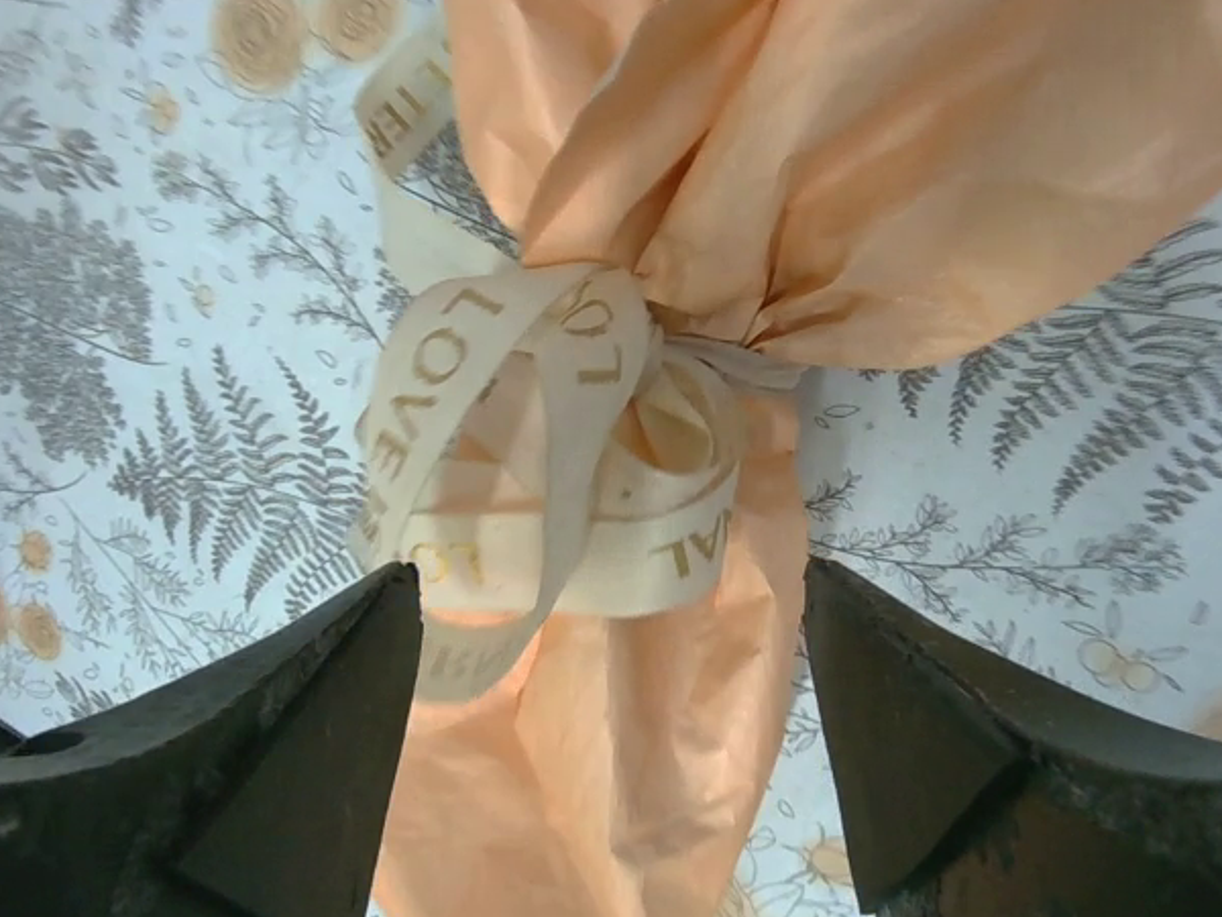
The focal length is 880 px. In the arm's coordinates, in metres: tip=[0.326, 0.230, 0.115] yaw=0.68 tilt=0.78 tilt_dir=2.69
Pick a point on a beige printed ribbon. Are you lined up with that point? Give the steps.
Beige printed ribbon: at (550, 430)
Going straight down, the gripper lands at: (685, 525)
Offset right in the image ≈ -0.019 m
Offset up in the image ≈ 0.022 m
Image right, in the arm's axes = (cos(yaw), sin(yaw)) = (cos(0.68), sin(0.68)) = (0.778, 0.629)
Image up, in the arm's axes = (-sin(yaw), cos(yaw)) = (-0.629, 0.778)
Move = offset right × image right + offset up × image up = -0.019 × (0.778, 0.629) + 0.022 × (-0.629, 0.778) = (-0.029, 0.005) m
New position = tip + move = (0.326, 0.230) + (-0.029, 0.005) = (0.297, 0.235) m
Length of the move = √((-0.029)² + 0.005²) = 0.029 m
Lined up (within 0.02 m)? 0.029 ≥ 0.02, so no
